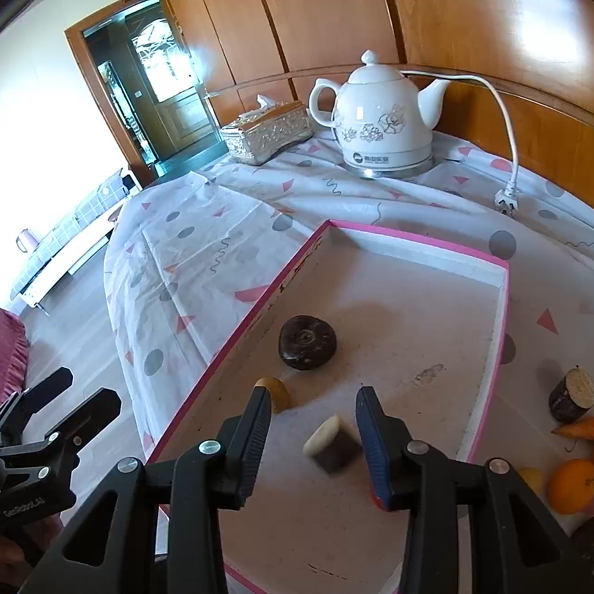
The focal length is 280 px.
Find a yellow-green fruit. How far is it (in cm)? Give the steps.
Position in the image: (279, 395)
Opposite edges: (264, 377), (286, 408)
Apparent size = √((286 - 264)² + (408 - 377)²) = 38 px
Actual size ≈ 2.7 cm
Distance = focal length · actual size / apparent size = 280 · 2.7 / 38 = 19.9 cm
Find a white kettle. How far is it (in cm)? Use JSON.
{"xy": [383, 122], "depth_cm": 30.1}
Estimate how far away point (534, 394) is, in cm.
16.3
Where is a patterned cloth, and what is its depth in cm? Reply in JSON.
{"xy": [200, 244], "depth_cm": 37.8}
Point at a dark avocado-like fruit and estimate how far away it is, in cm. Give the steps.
Position in the image: (307, 341)
Opposite edges: (278, 342), (336, 342)
Apparent size = 336 - 278 = 58 px
Actual size ≈ 4.4 cm
Distance = focal length · actual size / apparent size = 280 · 4.4 / 58 = 21.2 cm
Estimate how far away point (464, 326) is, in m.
0.206
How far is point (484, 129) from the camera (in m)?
0.302
